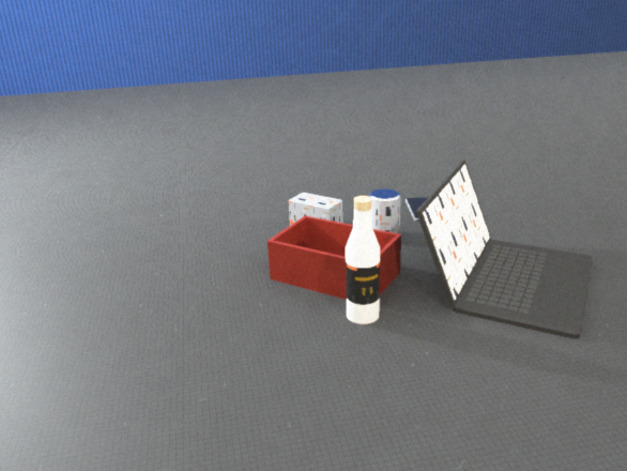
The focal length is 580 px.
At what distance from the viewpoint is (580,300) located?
42.29 inches

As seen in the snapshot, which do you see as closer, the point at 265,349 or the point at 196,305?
the point at 265,349

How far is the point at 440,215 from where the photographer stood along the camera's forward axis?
3.595 ft

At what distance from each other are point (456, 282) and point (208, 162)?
1144 mm

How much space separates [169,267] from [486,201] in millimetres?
853

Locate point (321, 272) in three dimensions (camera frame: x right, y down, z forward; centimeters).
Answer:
(1.6, 7.2, 113.3)

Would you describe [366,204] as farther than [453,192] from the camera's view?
No

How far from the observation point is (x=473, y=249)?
1209 millimetres

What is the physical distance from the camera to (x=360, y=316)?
1043 millimetres

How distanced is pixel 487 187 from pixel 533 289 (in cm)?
60.1

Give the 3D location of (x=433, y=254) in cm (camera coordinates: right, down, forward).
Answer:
(21.8, 3.4, 104.5)

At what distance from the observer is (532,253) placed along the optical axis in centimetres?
125.1

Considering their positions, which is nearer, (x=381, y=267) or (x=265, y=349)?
(x=265, y=349)

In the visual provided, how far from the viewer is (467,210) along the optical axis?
1225 millimetres

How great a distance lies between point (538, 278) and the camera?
1149 mm

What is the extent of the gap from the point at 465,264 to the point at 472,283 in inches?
1.51

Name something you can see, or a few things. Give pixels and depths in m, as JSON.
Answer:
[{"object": "box", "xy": [315, 208], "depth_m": 1.386}, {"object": "bin", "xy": [322, 264], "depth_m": 1.125}, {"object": "laptop", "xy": [500, 266], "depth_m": 1.203}, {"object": "can", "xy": [385, 210], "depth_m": 1.314}]

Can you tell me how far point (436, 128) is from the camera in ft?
7.473
